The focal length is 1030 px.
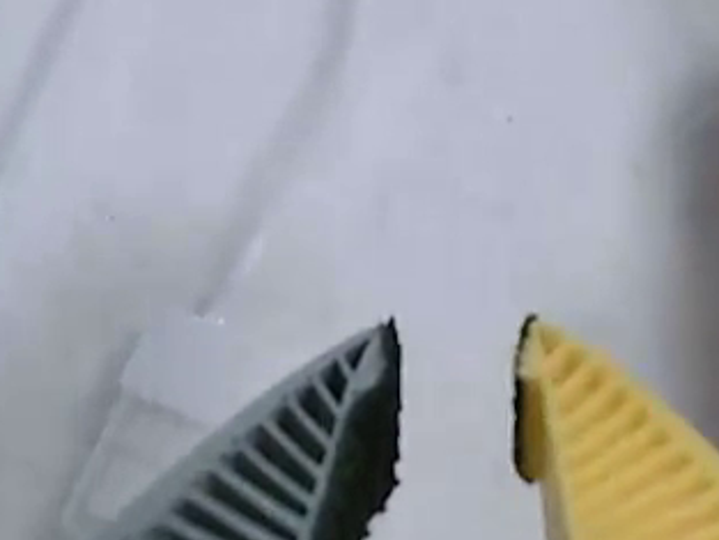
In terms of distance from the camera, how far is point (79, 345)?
0.684 feet

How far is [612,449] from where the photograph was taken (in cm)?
11.0

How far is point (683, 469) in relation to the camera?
10.5cm

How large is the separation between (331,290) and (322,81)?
0.152 ft

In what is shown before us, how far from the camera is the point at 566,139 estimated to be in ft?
0.701

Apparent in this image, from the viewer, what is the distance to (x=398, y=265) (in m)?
0.209

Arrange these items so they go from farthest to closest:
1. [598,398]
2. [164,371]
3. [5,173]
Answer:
[5,173] → [164,371] → [598,398]

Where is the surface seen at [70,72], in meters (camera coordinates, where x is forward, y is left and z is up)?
(0.226, 0.061, 0.042)

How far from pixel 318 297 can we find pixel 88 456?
0.166 feet

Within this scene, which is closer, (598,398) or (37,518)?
(598,398)

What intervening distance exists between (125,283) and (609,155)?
0.101 metres

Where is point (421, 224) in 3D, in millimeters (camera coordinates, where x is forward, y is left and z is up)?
(211, -13, 9)

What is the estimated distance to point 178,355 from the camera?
0.190 m

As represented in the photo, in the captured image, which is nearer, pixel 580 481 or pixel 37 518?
pixel 580 481

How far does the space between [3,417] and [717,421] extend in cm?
13.5

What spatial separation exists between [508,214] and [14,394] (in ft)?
0.329

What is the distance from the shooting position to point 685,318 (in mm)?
201

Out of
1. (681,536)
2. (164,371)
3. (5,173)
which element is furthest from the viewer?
(5,173)

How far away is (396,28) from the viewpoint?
0.224 meters

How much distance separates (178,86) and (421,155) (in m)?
0.054

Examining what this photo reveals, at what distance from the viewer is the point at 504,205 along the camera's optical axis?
211mm

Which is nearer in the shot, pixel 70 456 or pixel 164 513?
pixel 164 513

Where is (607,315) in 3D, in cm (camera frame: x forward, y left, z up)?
(20.3, -4.9, -0.9)
